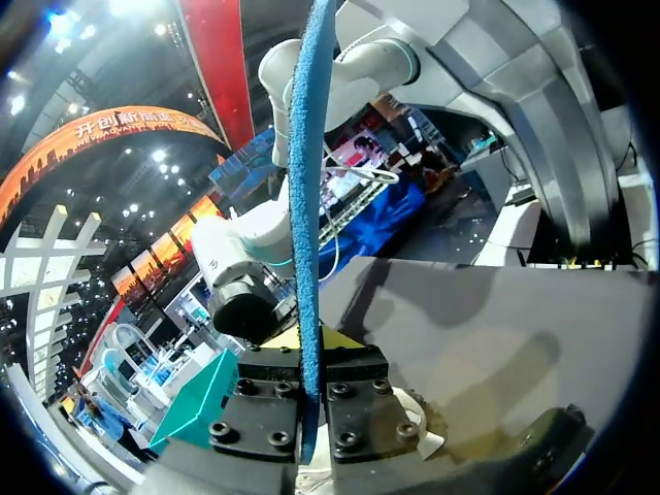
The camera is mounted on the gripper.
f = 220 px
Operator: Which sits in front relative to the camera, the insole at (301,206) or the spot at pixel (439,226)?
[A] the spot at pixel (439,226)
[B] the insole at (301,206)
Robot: [B] the insole at (301,206)
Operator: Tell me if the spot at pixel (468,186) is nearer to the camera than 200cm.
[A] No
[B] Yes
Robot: [A] No
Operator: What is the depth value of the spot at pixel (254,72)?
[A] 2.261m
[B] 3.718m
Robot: [B] 3.718m
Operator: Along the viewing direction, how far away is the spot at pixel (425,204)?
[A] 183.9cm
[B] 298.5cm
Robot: [B] 298.5cm
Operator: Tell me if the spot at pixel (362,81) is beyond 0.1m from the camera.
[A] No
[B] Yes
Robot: [B] Yes
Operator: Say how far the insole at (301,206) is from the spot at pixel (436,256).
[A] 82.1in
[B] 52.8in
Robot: [A] 82.1in
